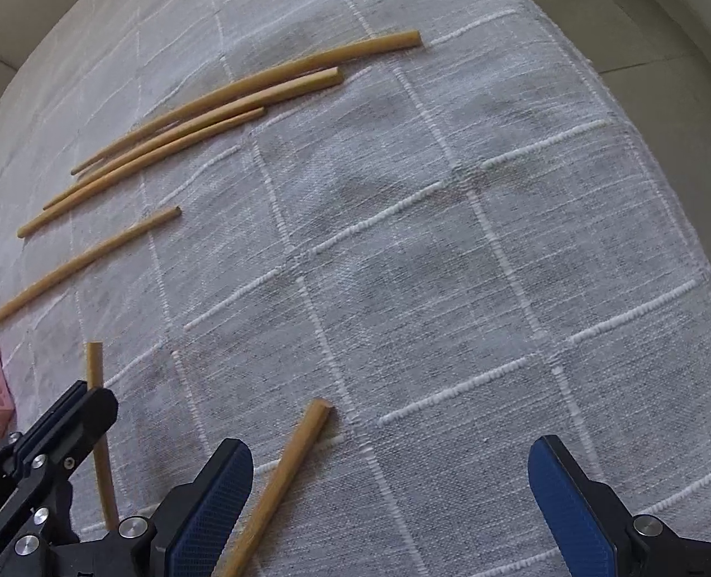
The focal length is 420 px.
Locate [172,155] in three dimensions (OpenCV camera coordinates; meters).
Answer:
(-0.099, -0.073, 0.201)

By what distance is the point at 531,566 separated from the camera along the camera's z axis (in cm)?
11.3

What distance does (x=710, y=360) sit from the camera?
0.106 m

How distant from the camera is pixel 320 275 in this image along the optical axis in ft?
0.521

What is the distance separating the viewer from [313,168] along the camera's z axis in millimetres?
168

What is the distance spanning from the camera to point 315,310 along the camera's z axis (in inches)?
6.19

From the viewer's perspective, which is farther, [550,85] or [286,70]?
[286,70]

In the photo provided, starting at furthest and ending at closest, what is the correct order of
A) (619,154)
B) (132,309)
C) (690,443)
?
(132,309) → (619,154) → (690,443)

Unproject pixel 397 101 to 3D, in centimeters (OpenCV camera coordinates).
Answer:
(1.6, -7.8, 16.1)

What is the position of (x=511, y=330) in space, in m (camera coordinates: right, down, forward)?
(0.052, 0.014, 0.132)

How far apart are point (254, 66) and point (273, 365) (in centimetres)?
15.2

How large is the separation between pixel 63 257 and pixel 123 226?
2.59 inches

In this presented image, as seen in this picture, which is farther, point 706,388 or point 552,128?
point 552,128

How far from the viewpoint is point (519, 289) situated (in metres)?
0.134

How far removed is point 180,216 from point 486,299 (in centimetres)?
14.6

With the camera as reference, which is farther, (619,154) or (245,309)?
(245,309)

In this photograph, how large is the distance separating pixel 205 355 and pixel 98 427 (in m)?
0.059

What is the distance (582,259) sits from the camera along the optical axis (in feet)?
0.421

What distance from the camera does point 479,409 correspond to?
0.430 ft

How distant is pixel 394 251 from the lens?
151 millimetres

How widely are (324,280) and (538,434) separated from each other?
95mm

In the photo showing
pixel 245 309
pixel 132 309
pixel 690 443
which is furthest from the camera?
pixel 132 309

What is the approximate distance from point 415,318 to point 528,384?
4.5 cm
